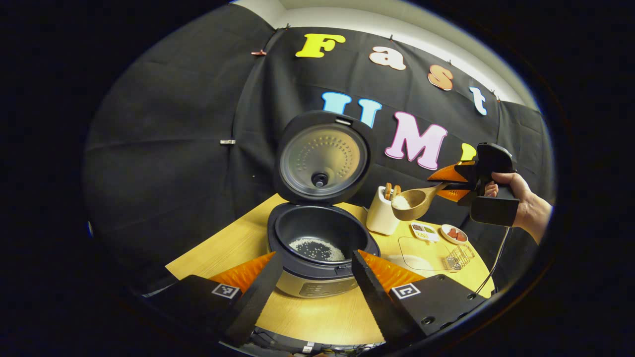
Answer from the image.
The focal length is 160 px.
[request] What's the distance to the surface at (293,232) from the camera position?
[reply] 38.4 centimeters
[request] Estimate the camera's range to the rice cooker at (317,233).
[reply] 42.1 centimeters
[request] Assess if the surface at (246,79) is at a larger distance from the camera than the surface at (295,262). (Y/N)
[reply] Y
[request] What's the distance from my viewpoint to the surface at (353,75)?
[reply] 69.0 centimeters
